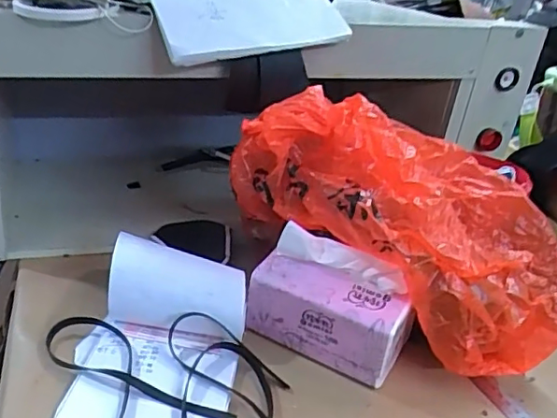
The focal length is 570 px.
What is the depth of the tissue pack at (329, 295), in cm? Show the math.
Edges: (256, 268), (406, 340)
Physical span ≈ 16.0 cm
Span in the image = √((406 - 256)² + (340 - 268)²) = 166 px
Depth = focal length × physical span / span in the image = 570 × 16.0 / 166 = 54.9 cm
